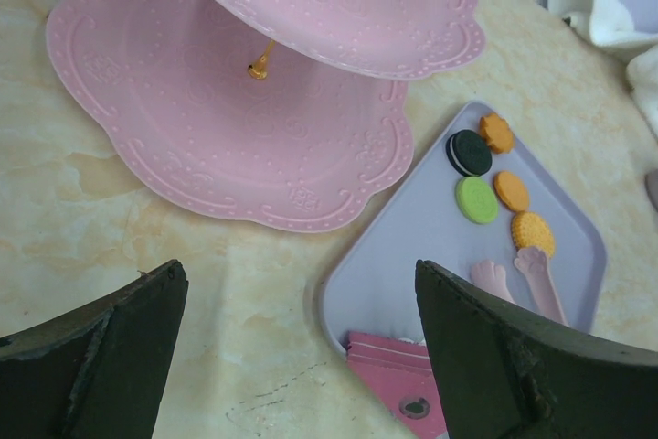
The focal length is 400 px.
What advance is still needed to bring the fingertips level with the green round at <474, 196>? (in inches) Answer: 6.2 in
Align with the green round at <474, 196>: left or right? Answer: right
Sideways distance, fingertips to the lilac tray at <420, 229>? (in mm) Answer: 96 mm right
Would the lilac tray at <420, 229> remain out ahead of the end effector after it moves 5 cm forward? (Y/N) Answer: Y
